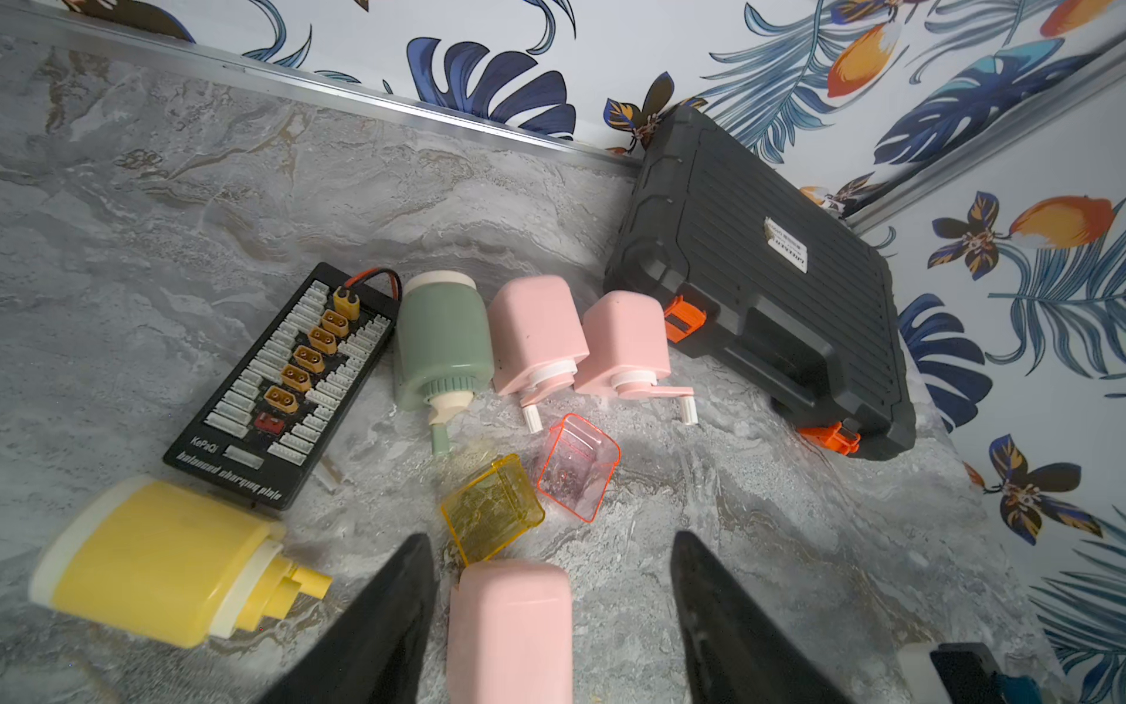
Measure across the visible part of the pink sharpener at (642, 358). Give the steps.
Actual size ≈ 7.7 cm
Edge pixels: (631, 399), (659, 304)
Size in the image = √((659 − 631)² + (399 − 304)²) = 99 px
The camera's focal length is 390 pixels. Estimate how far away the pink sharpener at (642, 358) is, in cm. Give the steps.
Distance = focal length × actual size / size in the image = 390 × 7.7 / 99 = 30.3 cm
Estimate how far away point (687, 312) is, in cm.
36.1
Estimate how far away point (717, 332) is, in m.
0.367
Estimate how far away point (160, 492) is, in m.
0.165
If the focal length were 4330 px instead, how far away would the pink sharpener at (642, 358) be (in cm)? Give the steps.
Distance = focal length × actual size / size in the image = 4330 × 7.7 / 99 = 336.8 cm
